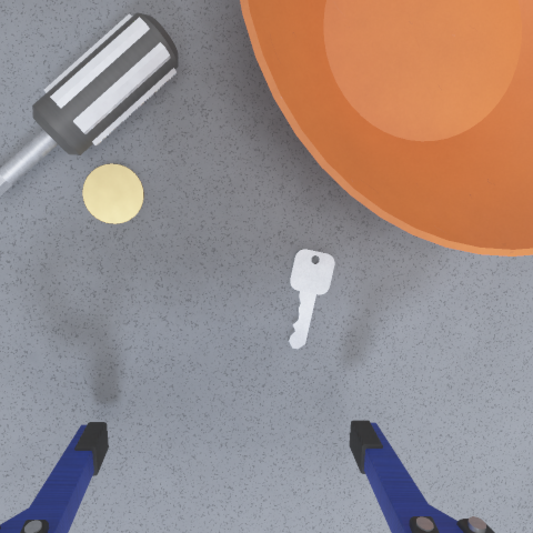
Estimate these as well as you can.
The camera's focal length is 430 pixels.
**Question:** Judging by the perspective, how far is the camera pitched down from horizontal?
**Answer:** About 76 deg.

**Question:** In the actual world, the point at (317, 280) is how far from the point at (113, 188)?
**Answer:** About 9.9 centimetres.

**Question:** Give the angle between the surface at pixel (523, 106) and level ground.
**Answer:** About 47 deg.

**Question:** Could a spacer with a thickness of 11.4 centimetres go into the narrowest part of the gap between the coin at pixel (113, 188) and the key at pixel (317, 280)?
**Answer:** Nope.

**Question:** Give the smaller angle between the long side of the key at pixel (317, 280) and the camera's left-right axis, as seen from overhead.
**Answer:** About 77 deg.

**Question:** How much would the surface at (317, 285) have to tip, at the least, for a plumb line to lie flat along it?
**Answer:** About 90 deg.

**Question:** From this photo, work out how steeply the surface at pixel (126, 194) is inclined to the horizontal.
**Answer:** About 0 deg.

